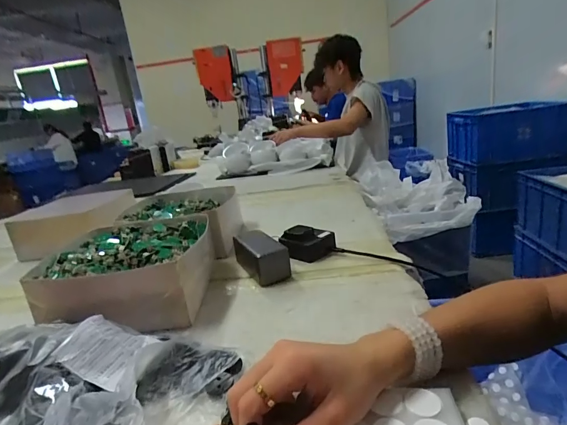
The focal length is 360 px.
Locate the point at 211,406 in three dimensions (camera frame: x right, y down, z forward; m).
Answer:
(-0.066, 0.178, 0.333)

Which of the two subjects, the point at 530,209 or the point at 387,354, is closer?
the point at 387,354

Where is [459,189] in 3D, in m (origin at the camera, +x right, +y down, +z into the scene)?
(0.701, -0.092, 1.437)

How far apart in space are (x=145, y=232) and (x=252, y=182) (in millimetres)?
807

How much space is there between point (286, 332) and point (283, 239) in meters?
0.218

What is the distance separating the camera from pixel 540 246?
155.7 cm

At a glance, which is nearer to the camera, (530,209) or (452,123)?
(530,209)

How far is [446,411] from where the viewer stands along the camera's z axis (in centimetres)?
27.4

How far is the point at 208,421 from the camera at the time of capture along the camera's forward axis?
318 mm

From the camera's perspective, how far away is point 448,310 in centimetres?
35.6

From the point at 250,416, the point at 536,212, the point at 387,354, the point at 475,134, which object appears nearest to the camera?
the point at 250,416

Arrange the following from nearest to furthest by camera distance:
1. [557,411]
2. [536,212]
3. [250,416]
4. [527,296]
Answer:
[250,416] < [527,296] < [557,411] < [536,212]

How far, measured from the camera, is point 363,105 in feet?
5.723

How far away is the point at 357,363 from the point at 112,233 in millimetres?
504

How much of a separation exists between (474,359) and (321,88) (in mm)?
2603

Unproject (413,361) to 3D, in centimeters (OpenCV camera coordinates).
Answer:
(10.7, 12.2, 29.7)

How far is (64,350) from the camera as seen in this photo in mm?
355

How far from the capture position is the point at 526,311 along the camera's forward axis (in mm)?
339

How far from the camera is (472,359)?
0.340m

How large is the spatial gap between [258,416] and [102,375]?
0.624 feet

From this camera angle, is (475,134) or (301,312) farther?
(475,134)

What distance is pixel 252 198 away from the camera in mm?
1029

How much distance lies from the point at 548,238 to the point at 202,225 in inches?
61.37
